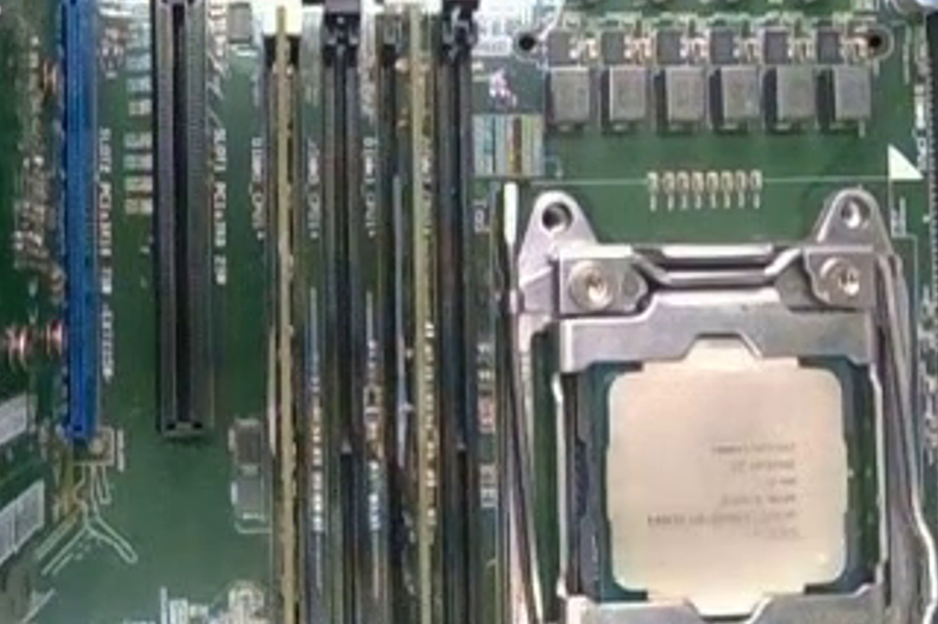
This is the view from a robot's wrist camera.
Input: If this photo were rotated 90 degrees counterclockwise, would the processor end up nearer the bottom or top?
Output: top
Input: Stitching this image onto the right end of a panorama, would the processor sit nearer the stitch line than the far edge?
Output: no
